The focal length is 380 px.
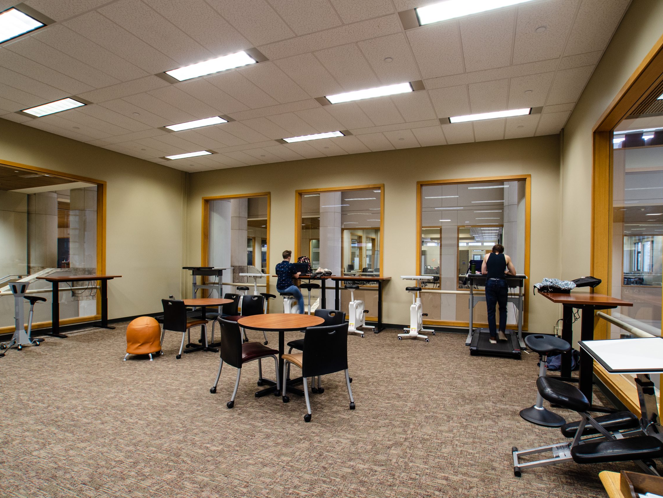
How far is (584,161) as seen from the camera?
497 centimetres

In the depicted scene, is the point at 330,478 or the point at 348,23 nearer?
the point at 330,478

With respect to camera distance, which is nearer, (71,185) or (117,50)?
(117,50)

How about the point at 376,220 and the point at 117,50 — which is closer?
the point at 117,50

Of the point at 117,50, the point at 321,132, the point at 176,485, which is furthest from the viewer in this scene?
the point at 321,132

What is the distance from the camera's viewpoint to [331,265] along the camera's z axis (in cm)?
891

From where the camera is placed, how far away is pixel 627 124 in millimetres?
4118

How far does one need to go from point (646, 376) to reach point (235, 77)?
16.3ft

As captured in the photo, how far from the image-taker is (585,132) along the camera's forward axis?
4942 millimetres

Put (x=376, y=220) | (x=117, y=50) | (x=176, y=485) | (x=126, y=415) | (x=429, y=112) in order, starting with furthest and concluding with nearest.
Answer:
(x=376, y=220)
(x=429, y=112)
(x=117, y=50)
(x=126, y=415)
(x=176, y=485)

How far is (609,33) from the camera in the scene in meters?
3.75

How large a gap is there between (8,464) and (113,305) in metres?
6.03

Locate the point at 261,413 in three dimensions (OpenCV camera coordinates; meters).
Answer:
(-0.63, 1.50, 3.49)

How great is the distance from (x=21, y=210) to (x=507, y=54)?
26.5 ft

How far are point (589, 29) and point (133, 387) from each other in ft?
19.4

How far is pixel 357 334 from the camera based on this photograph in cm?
721

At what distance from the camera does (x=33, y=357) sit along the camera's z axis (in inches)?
213

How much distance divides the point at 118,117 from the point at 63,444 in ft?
16.8

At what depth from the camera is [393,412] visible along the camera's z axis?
3490 mm

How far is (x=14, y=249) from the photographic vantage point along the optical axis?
22.1 ft

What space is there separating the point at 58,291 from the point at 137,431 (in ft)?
17.3

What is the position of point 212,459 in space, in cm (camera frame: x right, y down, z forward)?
(-83, 147, 268)

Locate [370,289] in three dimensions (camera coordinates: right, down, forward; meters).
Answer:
(0.85, 0.88, 8.26)
